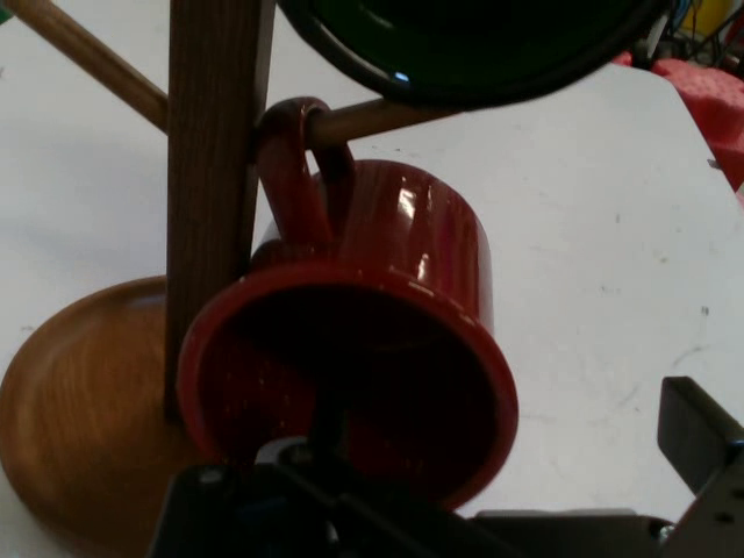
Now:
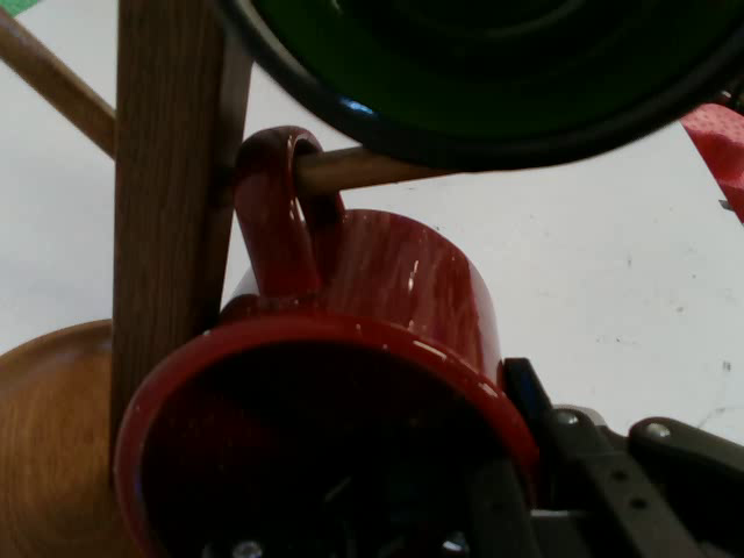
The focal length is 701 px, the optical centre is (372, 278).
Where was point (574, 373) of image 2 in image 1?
[565, 319]
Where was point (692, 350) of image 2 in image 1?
[675, 297]
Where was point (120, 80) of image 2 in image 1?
[171, 63]
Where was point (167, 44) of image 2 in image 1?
[213, 32]
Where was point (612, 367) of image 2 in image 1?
[600, 314]
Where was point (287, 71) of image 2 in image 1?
moved
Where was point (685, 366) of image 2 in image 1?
[668, 311]
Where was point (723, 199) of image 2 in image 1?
[712, 158]
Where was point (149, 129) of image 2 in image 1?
[197, 102]
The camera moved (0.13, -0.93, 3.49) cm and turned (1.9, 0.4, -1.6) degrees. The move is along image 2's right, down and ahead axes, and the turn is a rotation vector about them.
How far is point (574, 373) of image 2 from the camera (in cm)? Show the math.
Same point in image 1: (565, 319)
Lens distortion: small
With the camera's turn undone = (565, 319) rotated by (-1.9, -0.4, 1.6) degrees = (559, 348)
Shift in y = 348 − 373 = -25 px
Pixels from centre = 348 − 278 = 70 px
Depth = (focal length × move down − pixels from centre × move ahead) ÷ shift = (701 × (-0.93) − 70 × 3.49) ÷ (-25) = (-651.93 − 244.3) ÷ (-25) = -896.23 ÷ (-25) = 35.8 cm
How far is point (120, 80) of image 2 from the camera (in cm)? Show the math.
Same point in image 1: (171, 63)
Lens distortion: small
With the camera's turn undone = (171, 63) rotated by (-1.9, -0.4, 1.6) degrees = (173, 82)
Shift in x = 173 − 120 = 53 px
Pixels from centre = 173 − 372 = -199 px
Depth = (focal length × move right − pixels from centre × move ahead) ÷ shift = (701 × 0.13 − (-199) × 3.49) ÷ 53 = (91.13 − (-694.51)) ÷ 53 = 785.64 ÷ 53 = 14.8 cm
